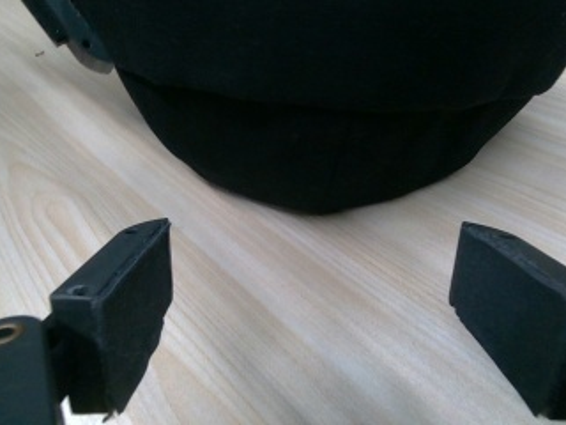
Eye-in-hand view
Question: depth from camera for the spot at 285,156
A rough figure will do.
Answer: About 15cm from the camera.

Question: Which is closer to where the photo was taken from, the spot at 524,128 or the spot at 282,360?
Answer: The spot at 282,360, by the look of it.

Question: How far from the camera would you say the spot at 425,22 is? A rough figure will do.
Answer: 11cm or so.

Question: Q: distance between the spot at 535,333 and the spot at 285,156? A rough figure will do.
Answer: roughly 10cm

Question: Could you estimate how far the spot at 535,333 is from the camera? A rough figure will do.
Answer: Around 7cm.

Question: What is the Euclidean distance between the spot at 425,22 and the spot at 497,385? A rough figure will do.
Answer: Approximately 11cm.

